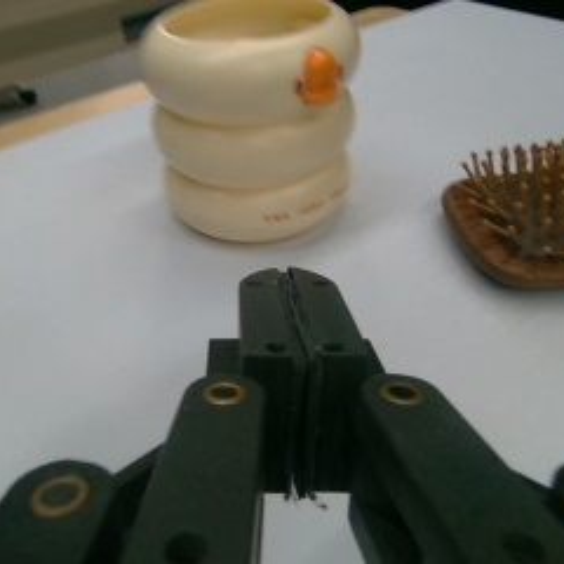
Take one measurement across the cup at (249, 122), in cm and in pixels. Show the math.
Physical size ≈ 9.4 cm
Edges: (153, 122), (351, 122)
Apparent size = 351 - 153 = 198 px
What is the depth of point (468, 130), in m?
0.339
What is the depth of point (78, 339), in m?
0.227
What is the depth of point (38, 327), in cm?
23.5
